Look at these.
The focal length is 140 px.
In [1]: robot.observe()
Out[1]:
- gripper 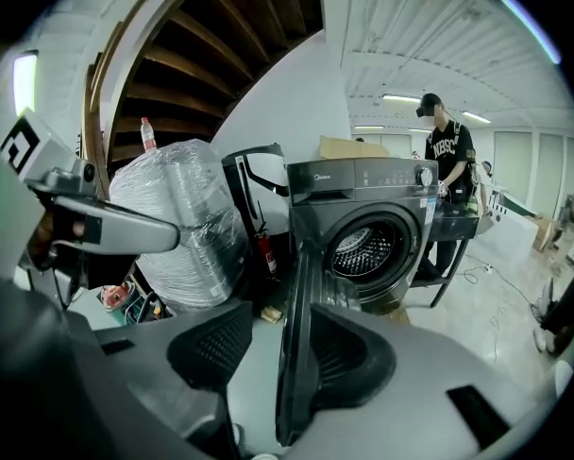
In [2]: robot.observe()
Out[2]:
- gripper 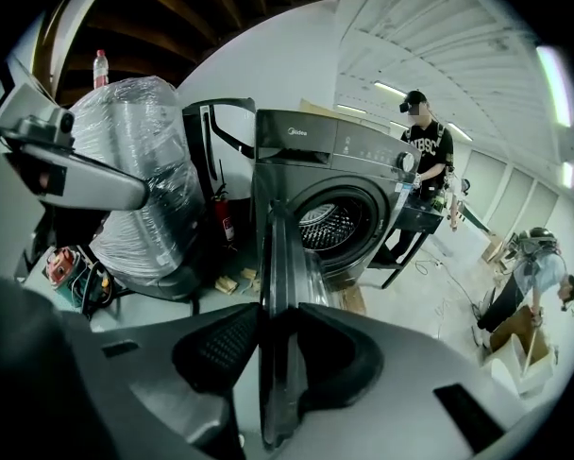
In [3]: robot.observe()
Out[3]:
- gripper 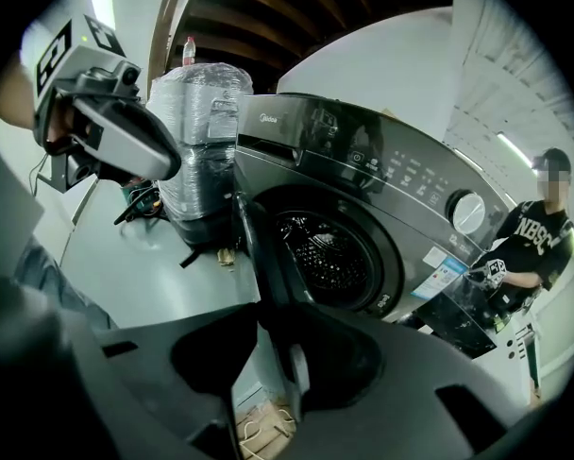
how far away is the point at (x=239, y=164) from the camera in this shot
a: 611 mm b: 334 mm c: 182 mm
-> b
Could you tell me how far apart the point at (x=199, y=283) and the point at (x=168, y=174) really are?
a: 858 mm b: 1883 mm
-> a
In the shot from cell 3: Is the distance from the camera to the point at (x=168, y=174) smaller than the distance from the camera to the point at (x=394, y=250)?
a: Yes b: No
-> a
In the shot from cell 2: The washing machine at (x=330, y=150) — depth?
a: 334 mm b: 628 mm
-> a
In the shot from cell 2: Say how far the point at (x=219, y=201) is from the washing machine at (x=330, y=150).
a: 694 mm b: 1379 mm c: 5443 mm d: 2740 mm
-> a
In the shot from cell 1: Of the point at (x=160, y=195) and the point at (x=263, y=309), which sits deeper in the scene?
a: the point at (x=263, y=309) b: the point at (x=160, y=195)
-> a
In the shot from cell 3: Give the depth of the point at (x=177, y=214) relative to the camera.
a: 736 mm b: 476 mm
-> a
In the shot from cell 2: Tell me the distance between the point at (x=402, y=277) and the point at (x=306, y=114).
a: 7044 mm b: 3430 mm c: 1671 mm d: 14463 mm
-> c
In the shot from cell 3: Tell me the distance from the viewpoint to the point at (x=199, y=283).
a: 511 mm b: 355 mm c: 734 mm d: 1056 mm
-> c
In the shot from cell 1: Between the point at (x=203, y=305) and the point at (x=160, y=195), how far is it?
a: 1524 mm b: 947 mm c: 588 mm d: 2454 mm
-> c
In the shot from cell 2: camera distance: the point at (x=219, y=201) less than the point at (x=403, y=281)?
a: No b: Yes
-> b
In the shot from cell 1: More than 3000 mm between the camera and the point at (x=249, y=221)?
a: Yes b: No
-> b
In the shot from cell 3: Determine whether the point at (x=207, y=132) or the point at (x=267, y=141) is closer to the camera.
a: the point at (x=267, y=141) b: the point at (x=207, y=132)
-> a
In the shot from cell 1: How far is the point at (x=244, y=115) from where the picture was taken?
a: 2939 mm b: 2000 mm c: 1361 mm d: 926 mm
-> c
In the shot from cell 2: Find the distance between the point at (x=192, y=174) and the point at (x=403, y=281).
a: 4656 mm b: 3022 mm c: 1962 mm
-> c
